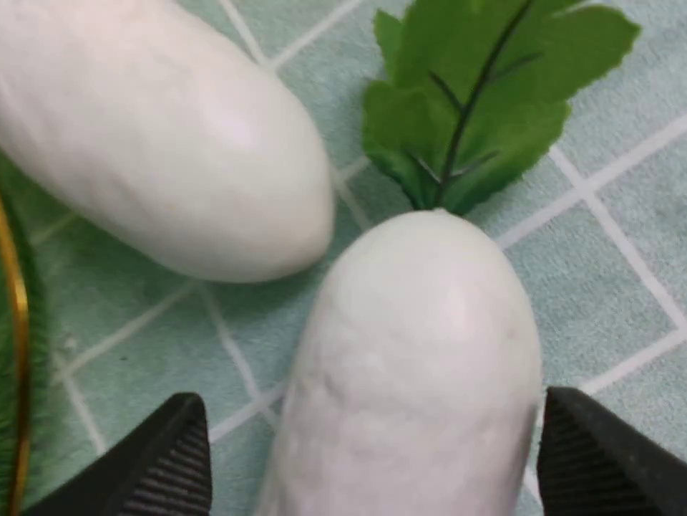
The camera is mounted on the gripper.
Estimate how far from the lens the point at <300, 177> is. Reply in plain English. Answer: Looking through the camera, the point at <300, 177> is about 14.5 centimetres away.
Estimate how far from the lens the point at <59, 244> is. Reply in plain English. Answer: Looking through the camera, the point at <59, 244> is about 19.9 centimetres away.
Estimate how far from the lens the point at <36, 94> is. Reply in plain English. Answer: Looking through the camera, the point at <36, 94> is about 14.4 centimetres away.
